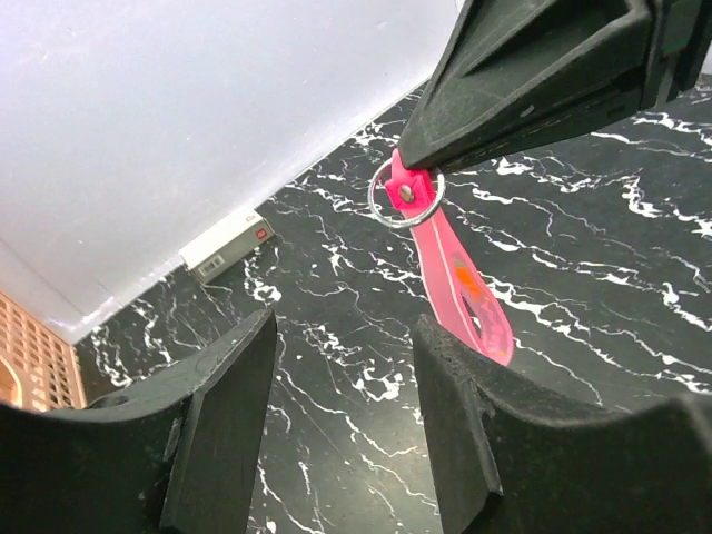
Q1. Not the pixel distance, the real one: how far is the spot at <38, 82> from the spot at <682, 111>? Round it.
A1. 71 cm

Q2. Which lies at the greater depth: the spot at <601, 285> or the spot at <682, 111>?
A2. the spot at <682, 111>

Q3. Work out how far the spot at <167, 339> is from the camera's viewpoint. Round it.
A3. 51 cm

Q4. Give an estimate of the distance between the spot at <167, 339> and the spot at <461, 280>. Round it.
A4. 43 cm

Q5. i need the depth for the spot at <671, 57>
Round it.
A5. 13 cm

Q6. dist the spot at <675, 339> to the spot at <671, 57>? Round it.
A6. 25 cm

Q7. The spot at <461, 280> is it farther from camera than the spot at <38, 82>? Answer yes or no.
A7. no

Q8. How far does the camera sit from the spot at <675, 339>? Round it.
A8. 31 cm

